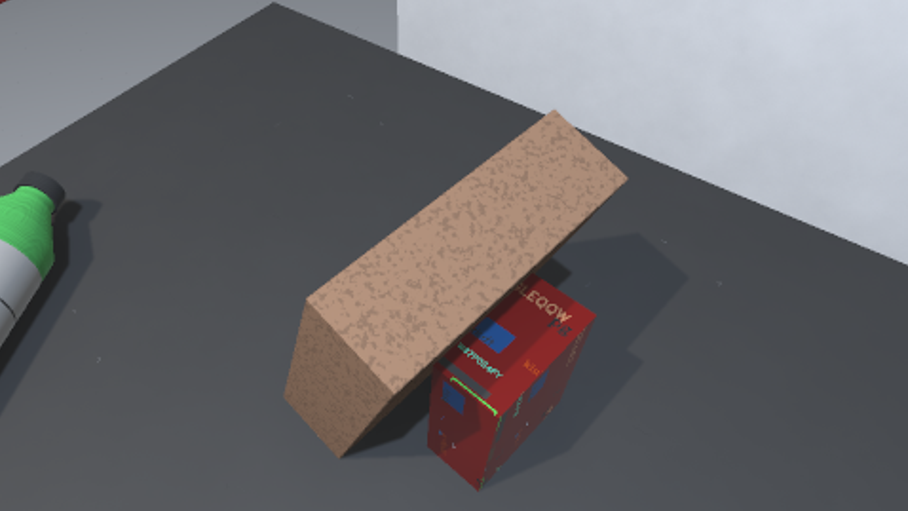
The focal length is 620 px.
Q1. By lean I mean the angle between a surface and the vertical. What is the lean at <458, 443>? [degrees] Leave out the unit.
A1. 0

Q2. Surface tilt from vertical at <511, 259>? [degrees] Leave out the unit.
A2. 71

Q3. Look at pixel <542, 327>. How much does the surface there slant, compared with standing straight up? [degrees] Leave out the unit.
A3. 90

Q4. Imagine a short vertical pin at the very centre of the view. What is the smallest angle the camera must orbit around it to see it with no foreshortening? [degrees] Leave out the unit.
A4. 49

